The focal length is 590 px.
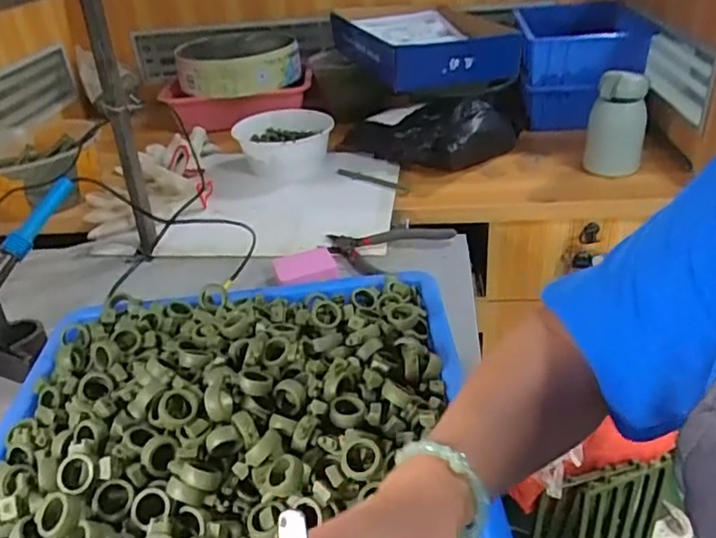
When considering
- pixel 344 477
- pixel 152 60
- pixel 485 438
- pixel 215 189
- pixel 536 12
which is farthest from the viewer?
pixel 152 60

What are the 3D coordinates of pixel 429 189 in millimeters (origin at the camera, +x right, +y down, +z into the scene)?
(113, -126, 946)

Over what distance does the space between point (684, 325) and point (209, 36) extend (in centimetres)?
146.6

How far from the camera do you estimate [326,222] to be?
2.950ft

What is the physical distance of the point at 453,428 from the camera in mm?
324

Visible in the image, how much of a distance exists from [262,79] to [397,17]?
12.95 inches

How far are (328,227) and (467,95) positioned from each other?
1.395ft

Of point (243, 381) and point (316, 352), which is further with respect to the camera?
point (316, 352)

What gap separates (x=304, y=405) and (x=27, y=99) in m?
1.353

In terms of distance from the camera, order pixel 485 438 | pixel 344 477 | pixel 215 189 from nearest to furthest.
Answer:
1. pixel 485 438
2. pixel 344 477
3. pixel 215 189

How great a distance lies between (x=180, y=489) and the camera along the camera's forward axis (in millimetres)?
386

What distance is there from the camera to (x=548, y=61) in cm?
102.7

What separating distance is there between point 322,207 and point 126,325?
1.293 ft

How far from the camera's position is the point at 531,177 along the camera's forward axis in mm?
936

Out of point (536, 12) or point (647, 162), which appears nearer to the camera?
point (647, 162)

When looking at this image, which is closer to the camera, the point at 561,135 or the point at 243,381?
the point at 243,381

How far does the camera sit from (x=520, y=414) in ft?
1.109

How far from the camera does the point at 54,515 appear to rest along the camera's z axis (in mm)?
382

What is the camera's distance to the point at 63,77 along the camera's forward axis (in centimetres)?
143.5

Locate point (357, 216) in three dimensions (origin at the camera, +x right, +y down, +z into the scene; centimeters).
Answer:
(-0.1, -8.0, 89.5)

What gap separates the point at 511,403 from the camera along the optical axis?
340mm

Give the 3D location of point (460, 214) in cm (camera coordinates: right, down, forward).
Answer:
(15.2, -8.1, 88.5)

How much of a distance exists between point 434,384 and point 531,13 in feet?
3.091
